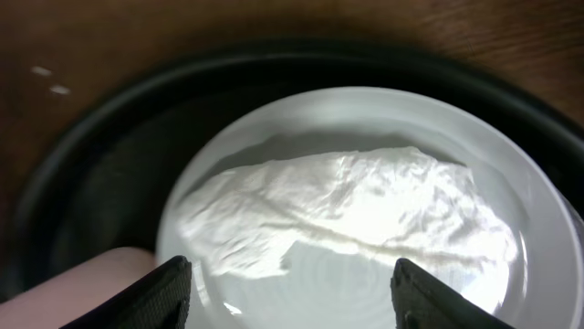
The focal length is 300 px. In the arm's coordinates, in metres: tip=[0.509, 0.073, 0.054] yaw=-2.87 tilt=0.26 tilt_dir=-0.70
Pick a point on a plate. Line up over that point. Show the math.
Plate: pixel (383, 288)
Spot straight below the gripper: (302, 222)
Error right in the picture ~ 0.042 m
Error up in the picture ~ -0.043 m
Picture right, in the arm's axes = (cos(yaw), sin(yaw)) = (cos(-2.87), sin(-2.87)) = (-0.963, -0.268)
Picture up, in the arm's axes = (-sin(yaw), cos(yaw)) = (0.268, -0.963)
Move = error right * picture right + error up * picture up = 0.042 * (-0.963, -0.268) + (-0.043) * (0.268, -0.963) = (-0.052, 0.030) m
Target = tip + move = (0.509, 0.073) + (-0.052, 0.030) = (0.457, 0.103) m
Length of the move = sqrt((-0.052)**2 + 0.030**2) = 0.060 m
Lined up before the move (within 0.02 m)? 0.060 >= 0.02, so no
